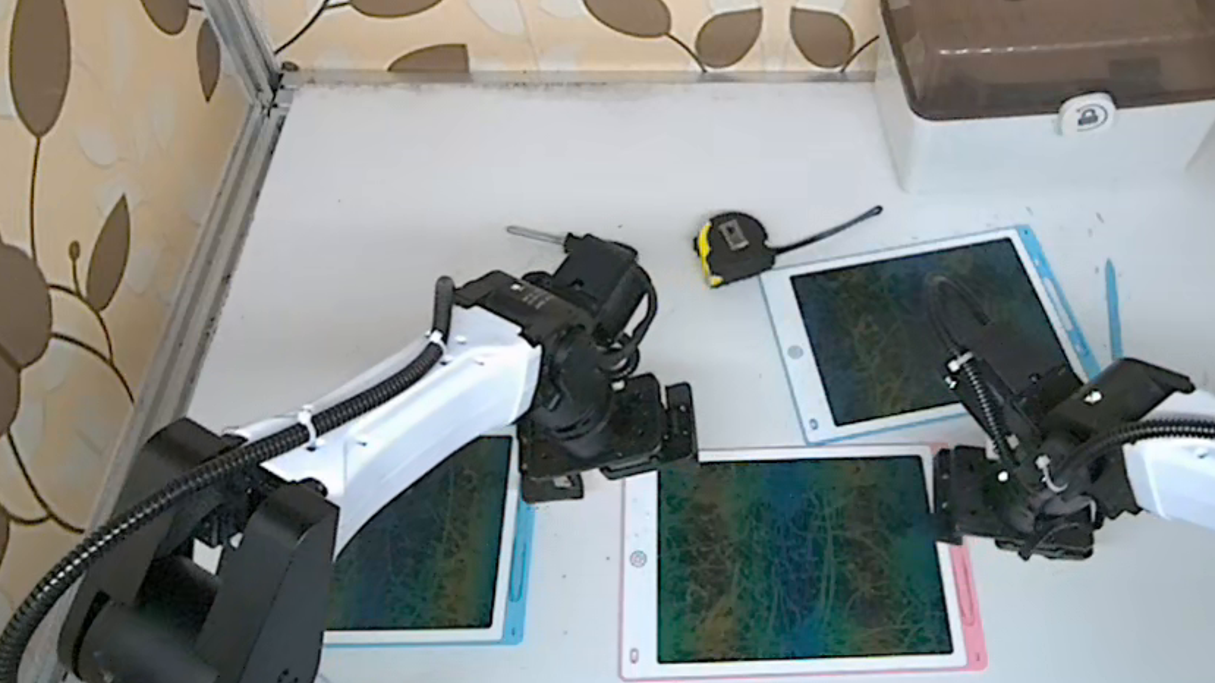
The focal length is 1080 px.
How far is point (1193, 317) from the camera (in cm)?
103.3
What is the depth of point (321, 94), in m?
1.23
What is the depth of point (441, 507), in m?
0.91
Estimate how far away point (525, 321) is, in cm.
63.3
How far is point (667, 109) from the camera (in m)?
1.22
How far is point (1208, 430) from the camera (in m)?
0.57
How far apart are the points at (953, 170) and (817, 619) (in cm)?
46.5
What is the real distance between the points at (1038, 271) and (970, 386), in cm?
39.4
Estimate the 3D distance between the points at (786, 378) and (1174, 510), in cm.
44.3
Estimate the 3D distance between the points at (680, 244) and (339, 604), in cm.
43.9
